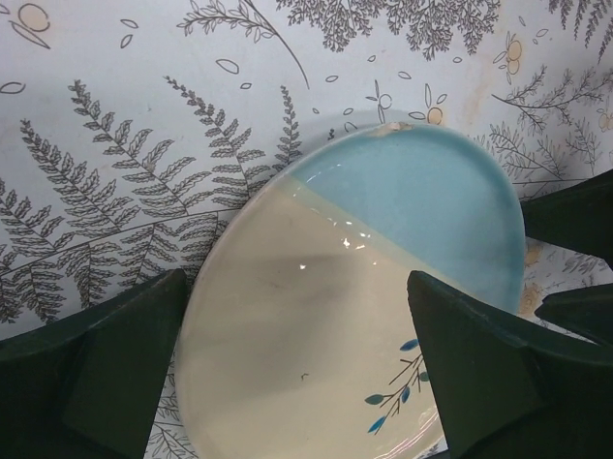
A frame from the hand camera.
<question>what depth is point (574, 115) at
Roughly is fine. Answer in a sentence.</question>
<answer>In camera coordinates, point (574, 115) has a depth of 9 in.</answer>
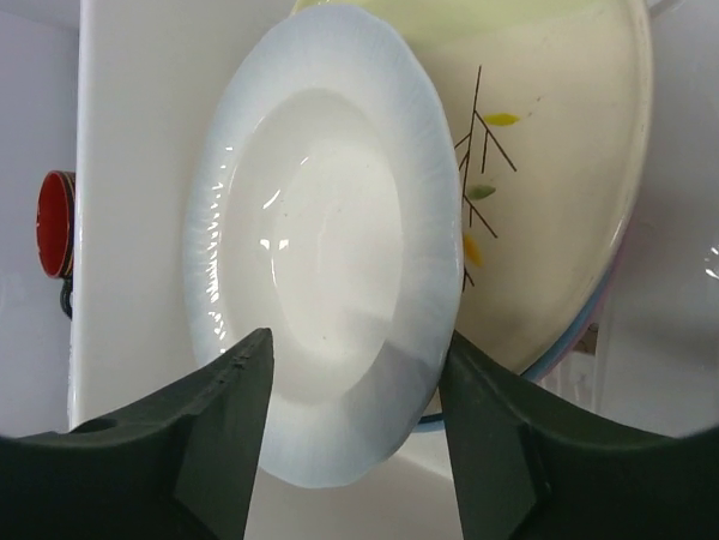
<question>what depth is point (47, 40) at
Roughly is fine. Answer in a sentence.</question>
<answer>In camera coordinates, point (47, 40) has a depth of 28 in.</answer>
